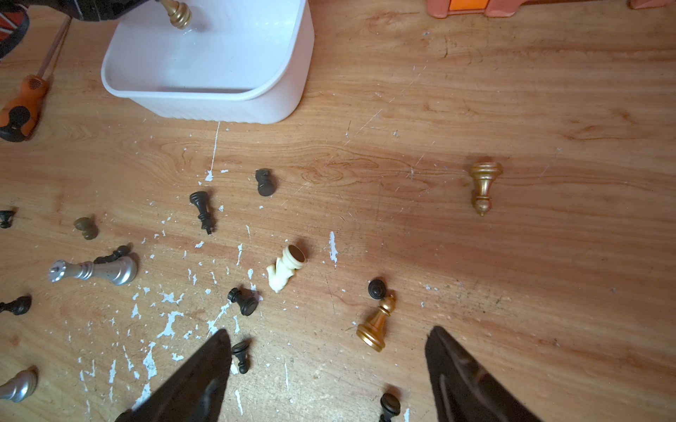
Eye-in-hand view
Input: How far do you have to raise or lower the gripper, in its own frame, to point straight at the gold pawn at (484, 172)?
Output: Approximately 2.2 cm up.
Input: Is the small black pawn at (247, 304) at a distance of less than 20 cm from the tips of the gripper fingers?
Output: Yes
Input: What is the forward (approach-axis) distance from the jaw tips to the gold pawn at (484, 172)?
Output: About 13.0 cm, forward only.
Input: lateral offset of the gold pawn at (484, 172) from the gripper fingers?
Output: Should be 12.9 cm right.
